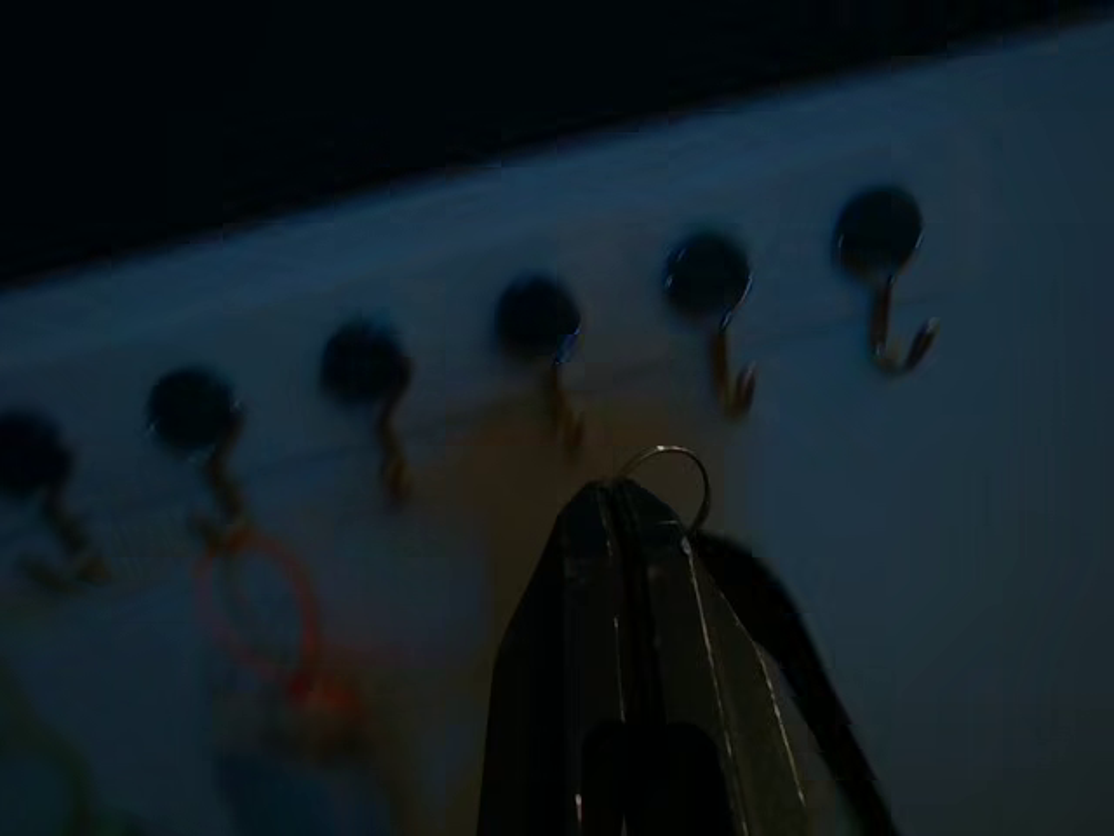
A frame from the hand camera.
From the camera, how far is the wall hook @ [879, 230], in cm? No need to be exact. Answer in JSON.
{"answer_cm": 16}
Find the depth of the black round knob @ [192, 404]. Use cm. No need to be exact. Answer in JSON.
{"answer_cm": 16}
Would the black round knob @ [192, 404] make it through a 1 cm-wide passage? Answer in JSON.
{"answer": false}
